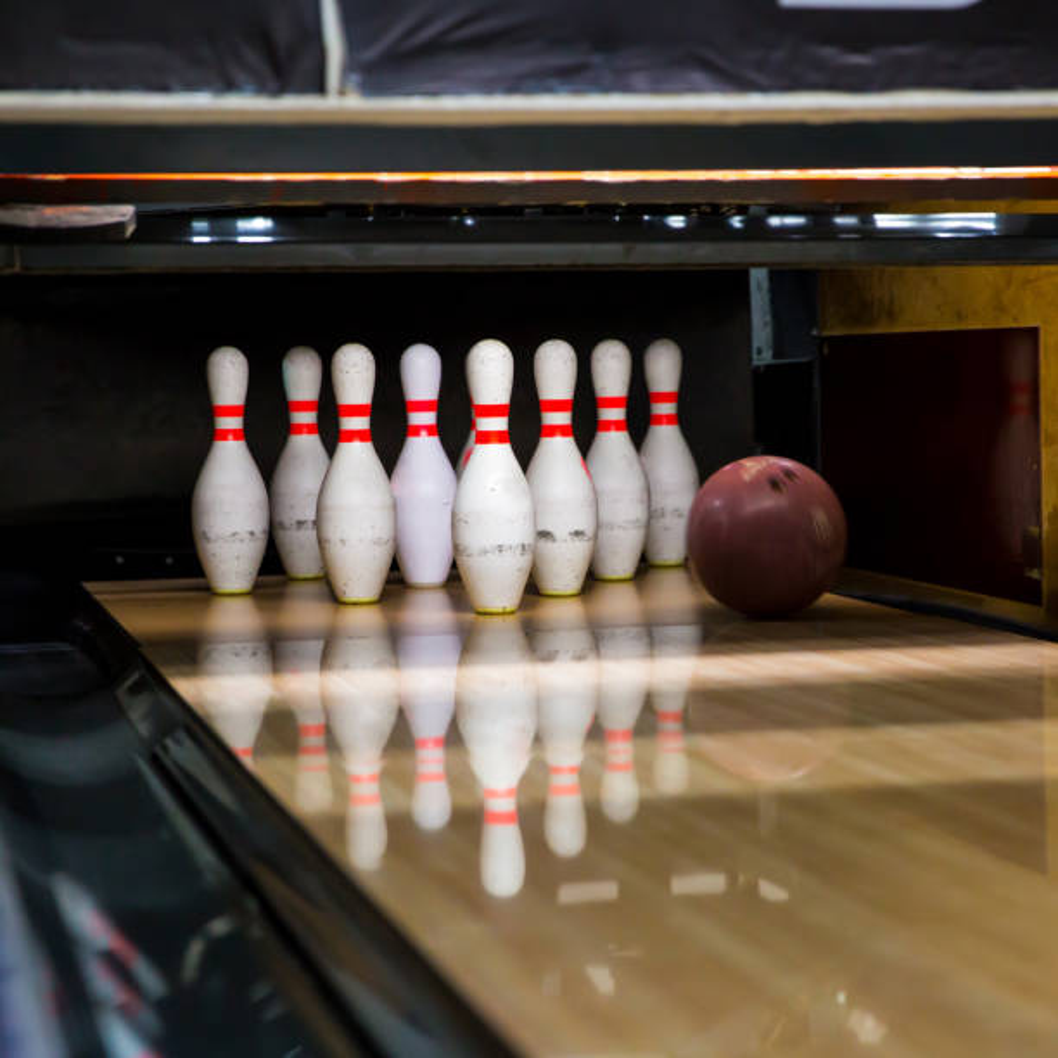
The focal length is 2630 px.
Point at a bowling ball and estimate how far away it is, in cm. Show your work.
Pixel: (766, 536)
Edges: (723, 467), (809, 604)
Apparent size = √((809 - 723)² + (604 - 467)²) = 162 px
Real size ≈ 21.6 cm
Depth = focal length × real size / apparent size = 2630 × 21.6 / 162 = 350.7 cm
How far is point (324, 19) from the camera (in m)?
2.254
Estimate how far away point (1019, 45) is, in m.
2.321
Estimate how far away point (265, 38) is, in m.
2.258
